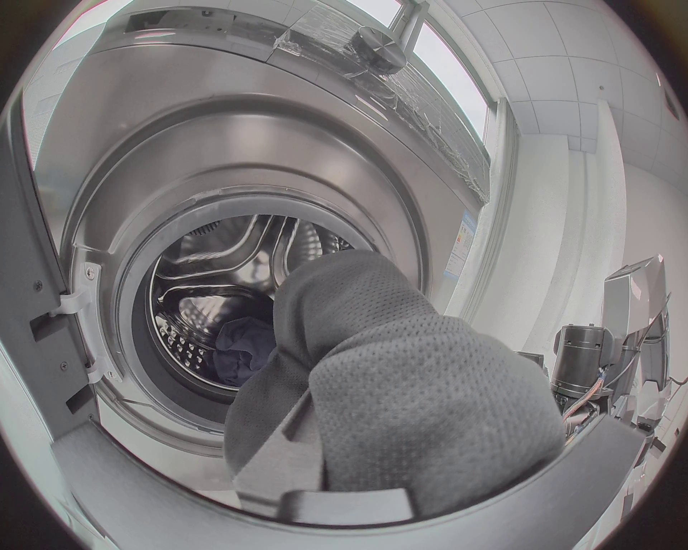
Does the surface at (196, 194) sit beyond the 7.5 centimeters mark from the camera? Write 1 for yes and 0 for no. 1
What is the distance between the camera and the surface at (325, 177)? Give it in centimetres. Digits only. 15.4
Please determine whether the surface at (425, 239) is closer to the camera than the surface at (222, 261). Write 1 for yes and 0 for no. 1
The surface at (189, 187) is how far from the camera? Give it in centimetres. Digits only. 10.5
Need depth of the surface at (440, 145) from the camera. Give it in centimetres. Digits only. 18.1
distance from the surface at (425, 239) to the surface at (222, 261)? Give it in centimetres. Digits only. 39.9
